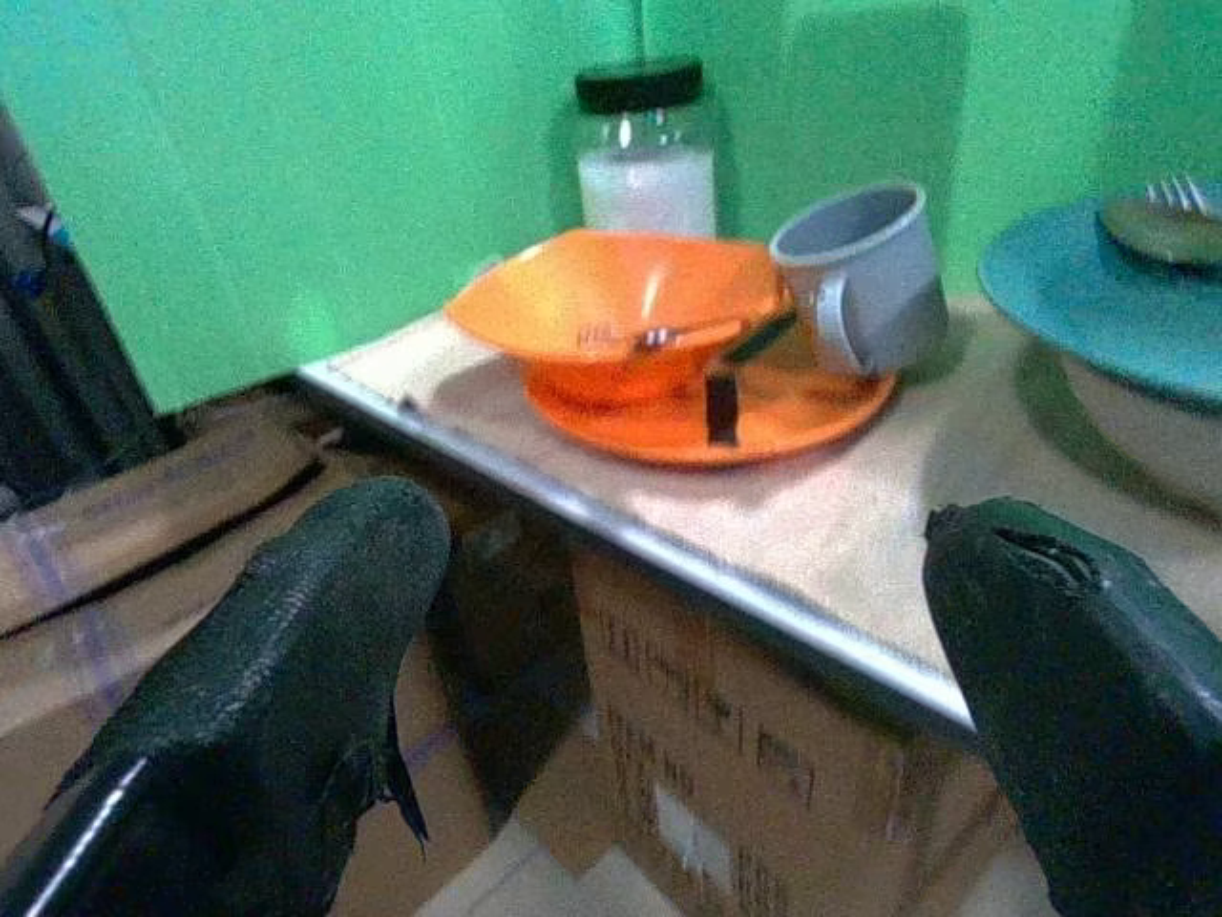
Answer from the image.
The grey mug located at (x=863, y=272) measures 0.07 metres across.
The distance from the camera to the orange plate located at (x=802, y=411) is 0.39 metres.
